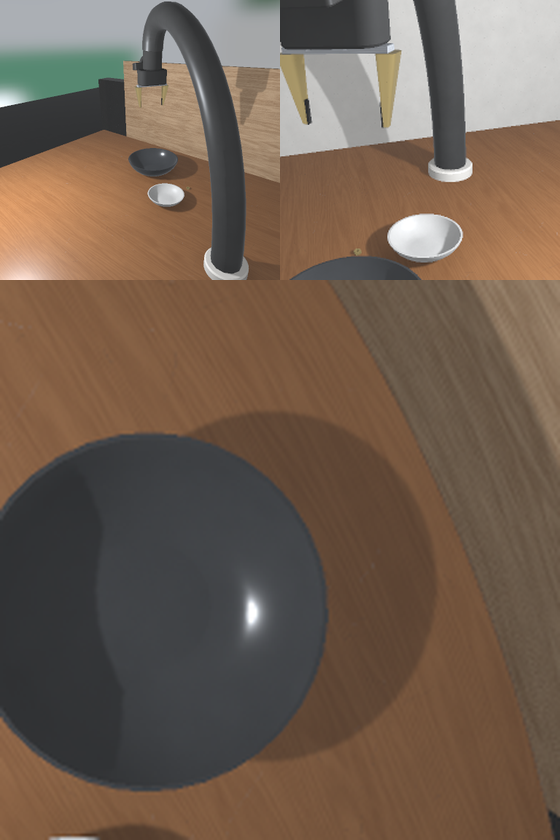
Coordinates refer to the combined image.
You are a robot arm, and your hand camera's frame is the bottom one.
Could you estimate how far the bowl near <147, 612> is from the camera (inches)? About 13.8 inches.
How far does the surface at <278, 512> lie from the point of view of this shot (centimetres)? About 33.0 centimetres.
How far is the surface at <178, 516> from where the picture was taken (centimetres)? About 34.9 centimetres.
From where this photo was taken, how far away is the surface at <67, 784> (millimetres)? About 347 millimetres.
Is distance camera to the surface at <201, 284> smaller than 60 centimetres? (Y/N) Y.
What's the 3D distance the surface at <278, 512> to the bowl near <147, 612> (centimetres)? About 9.4 centimetres.
